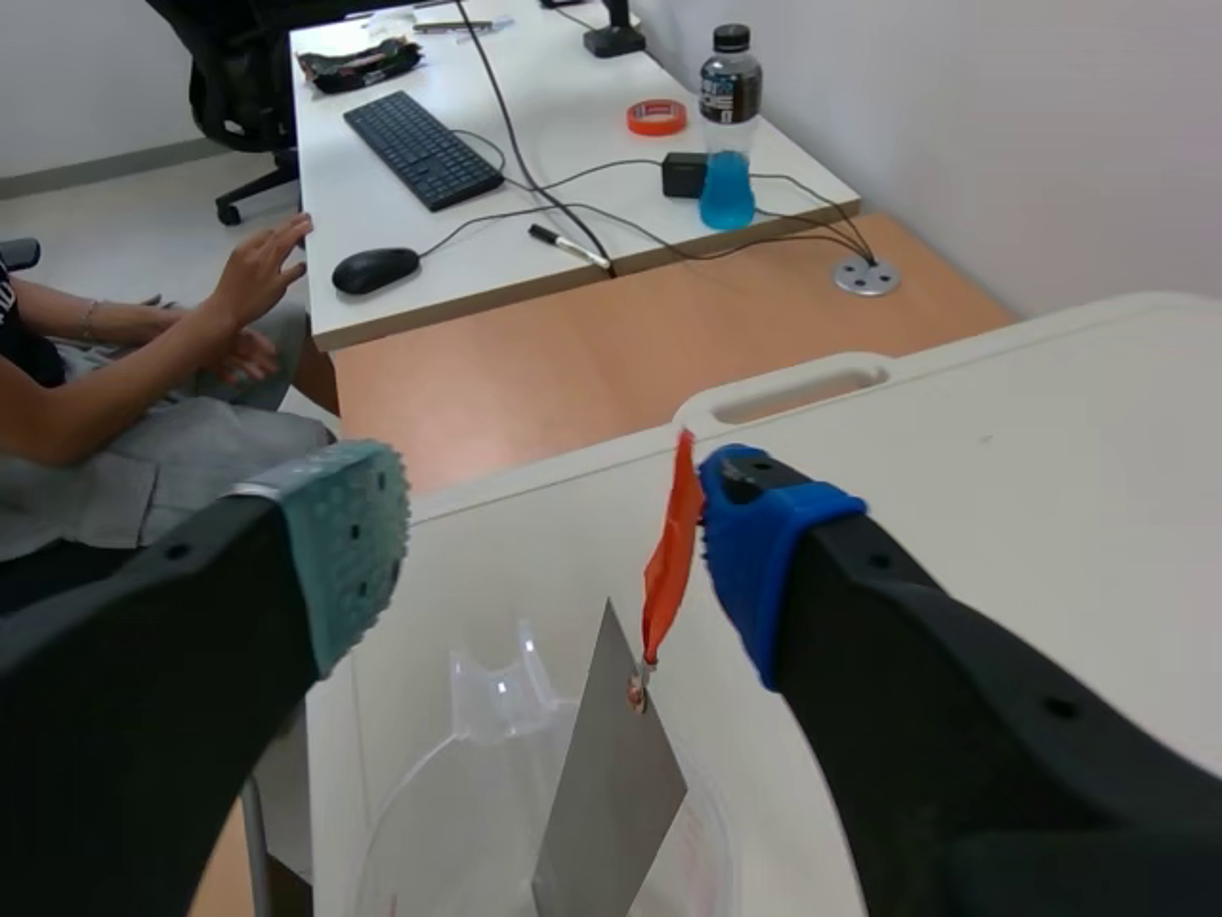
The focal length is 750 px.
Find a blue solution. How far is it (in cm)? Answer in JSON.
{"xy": [728, 201], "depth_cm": 90.7}
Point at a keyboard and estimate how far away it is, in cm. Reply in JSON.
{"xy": [422, 151], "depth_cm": 110.1}
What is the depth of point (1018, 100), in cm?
69.6
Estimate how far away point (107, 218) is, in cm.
258.2
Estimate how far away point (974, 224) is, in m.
0.801
